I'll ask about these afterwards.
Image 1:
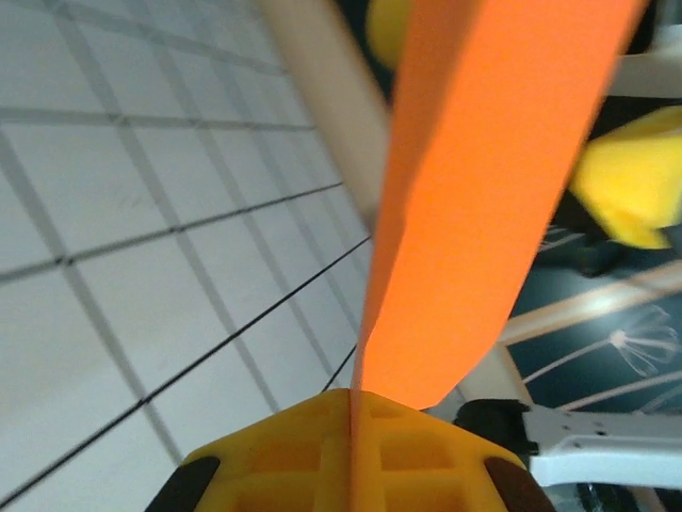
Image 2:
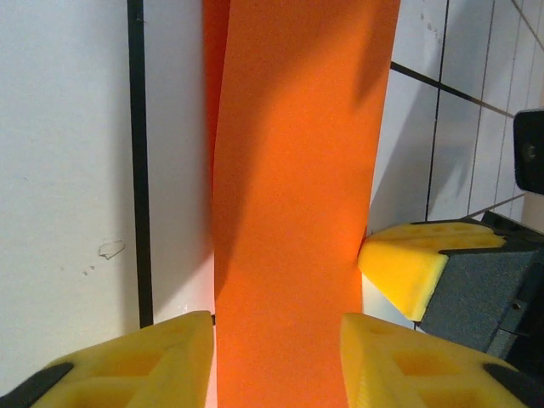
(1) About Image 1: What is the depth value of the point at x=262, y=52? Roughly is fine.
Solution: Maybe 0.64 meters.
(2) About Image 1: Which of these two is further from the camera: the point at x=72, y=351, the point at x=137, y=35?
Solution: I think the point at x=137, y=35.
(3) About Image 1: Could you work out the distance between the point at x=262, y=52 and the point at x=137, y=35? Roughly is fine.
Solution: Close to 0.27 meters.
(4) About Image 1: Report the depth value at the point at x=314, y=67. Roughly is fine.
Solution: I'd estimate 0.73 meters.
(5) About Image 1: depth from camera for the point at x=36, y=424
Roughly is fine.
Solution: Maybe 0.21 meters.
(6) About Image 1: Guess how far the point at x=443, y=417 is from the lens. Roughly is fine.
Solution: I'd estimate 0.68 meters.
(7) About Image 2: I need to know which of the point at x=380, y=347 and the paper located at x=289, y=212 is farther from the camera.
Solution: The paper located at x=289, y=212 is the farther one.
